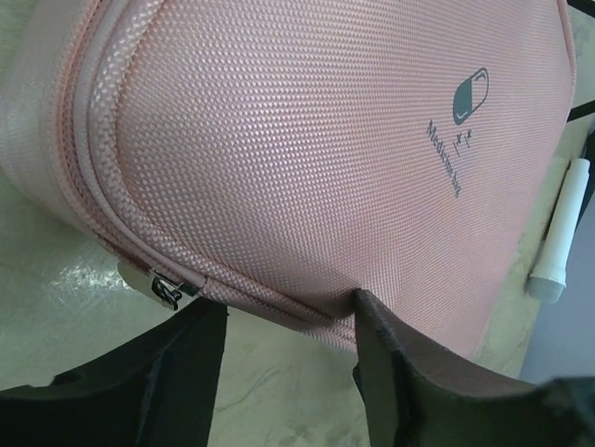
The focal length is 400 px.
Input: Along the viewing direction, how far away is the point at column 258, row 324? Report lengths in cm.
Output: 24.4cm.
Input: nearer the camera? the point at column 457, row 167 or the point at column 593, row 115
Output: The point at column 457, row 167.
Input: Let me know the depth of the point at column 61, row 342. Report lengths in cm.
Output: 17.0cm.
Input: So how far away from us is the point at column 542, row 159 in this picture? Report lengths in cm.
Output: 22.9cm.
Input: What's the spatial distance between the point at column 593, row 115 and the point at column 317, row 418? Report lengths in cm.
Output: 70.6cm.
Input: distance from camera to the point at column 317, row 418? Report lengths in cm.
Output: 30.6cm.
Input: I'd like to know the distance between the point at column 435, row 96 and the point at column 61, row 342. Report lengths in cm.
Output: 18.3cm.
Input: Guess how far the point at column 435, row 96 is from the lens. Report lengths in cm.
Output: 15.0cm.
